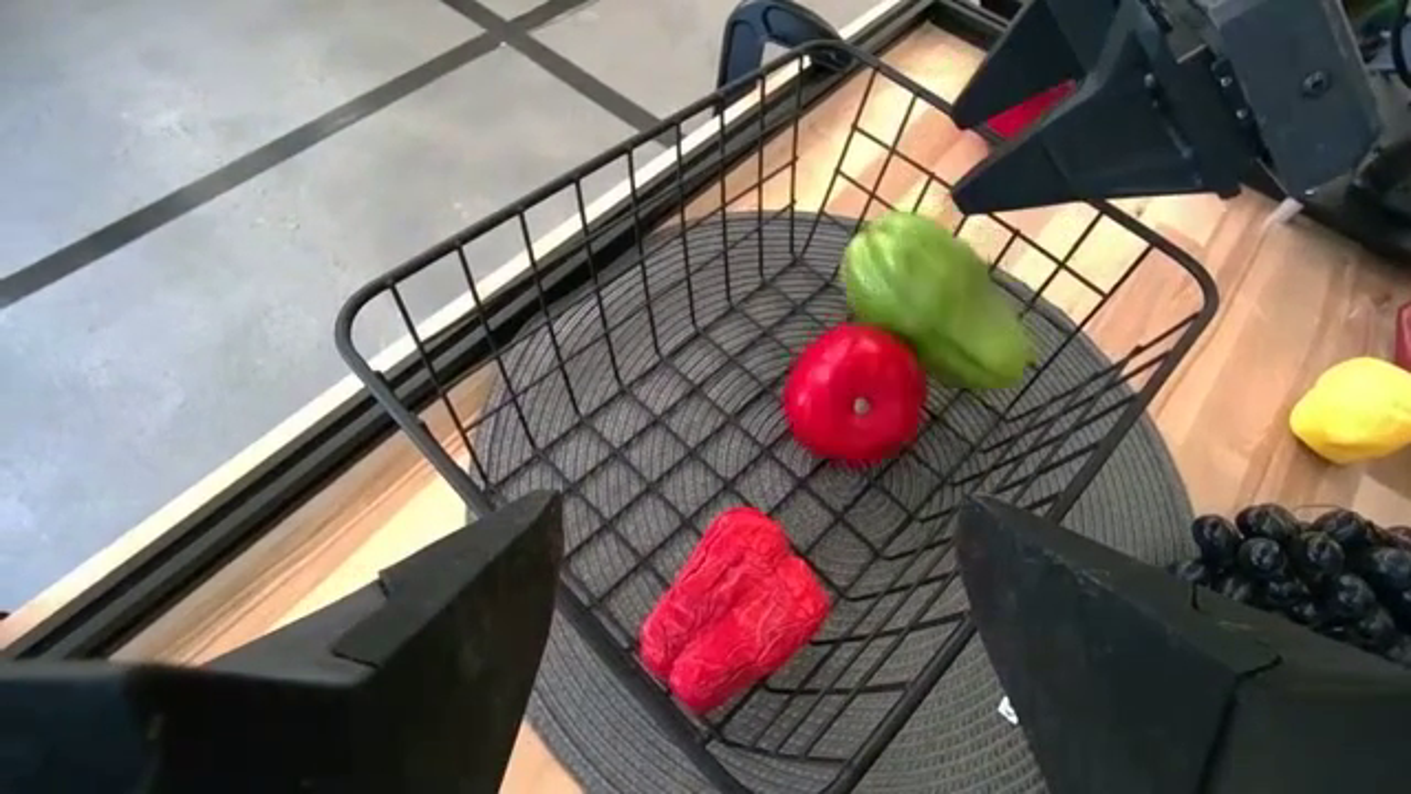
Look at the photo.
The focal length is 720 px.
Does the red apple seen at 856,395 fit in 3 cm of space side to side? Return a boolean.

False

